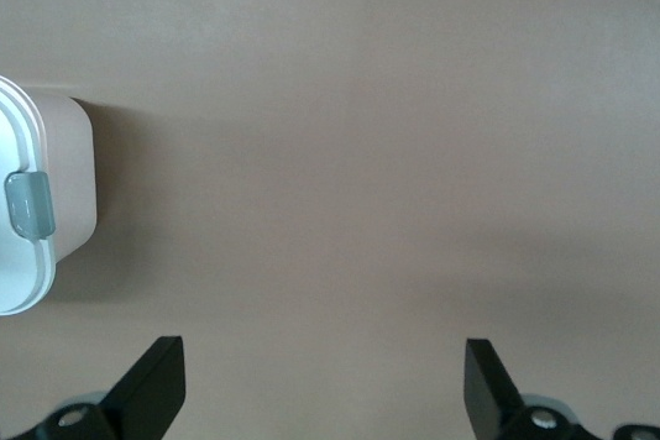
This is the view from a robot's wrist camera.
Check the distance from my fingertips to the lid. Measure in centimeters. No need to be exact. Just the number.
43
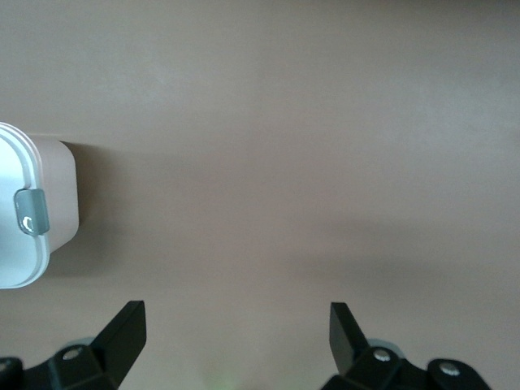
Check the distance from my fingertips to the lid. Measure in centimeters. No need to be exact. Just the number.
42
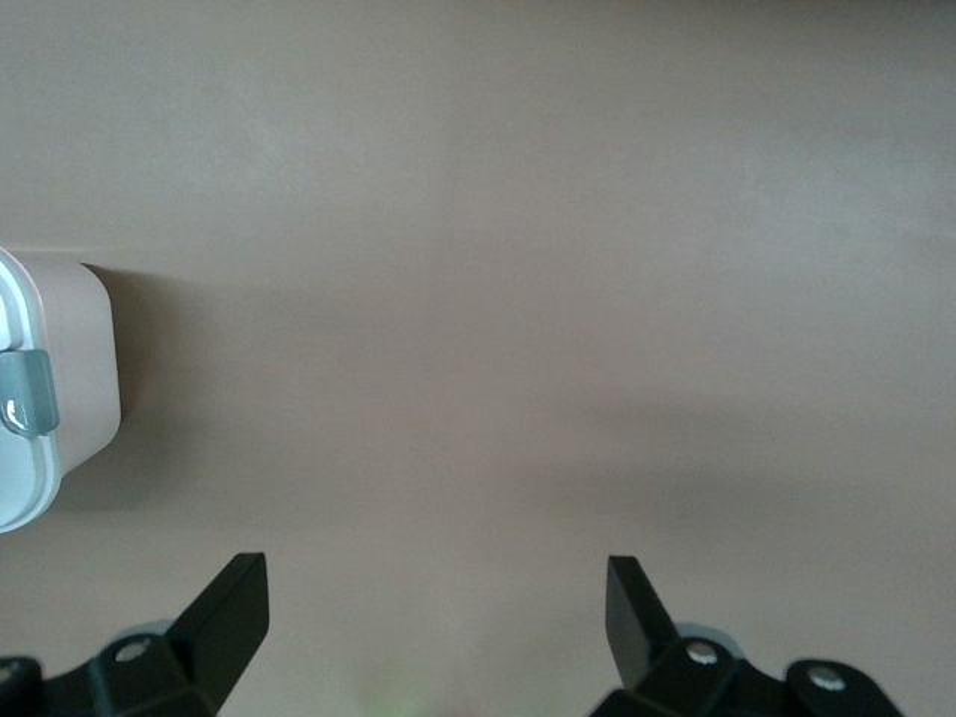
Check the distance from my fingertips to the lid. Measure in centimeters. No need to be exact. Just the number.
42
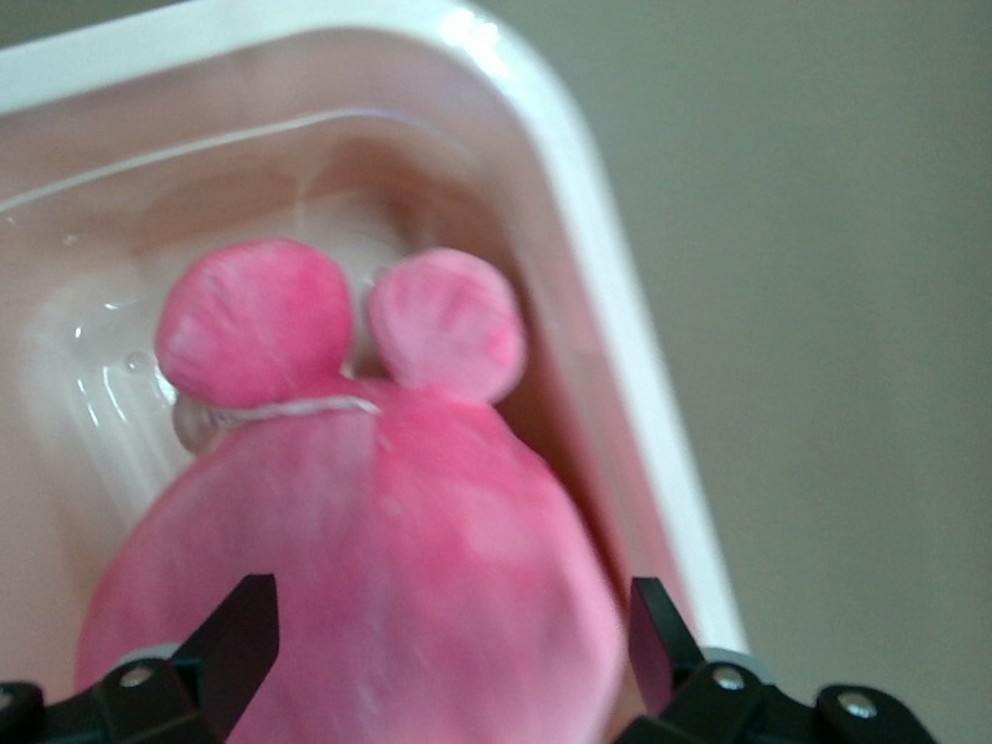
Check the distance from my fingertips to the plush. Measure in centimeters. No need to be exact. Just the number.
2
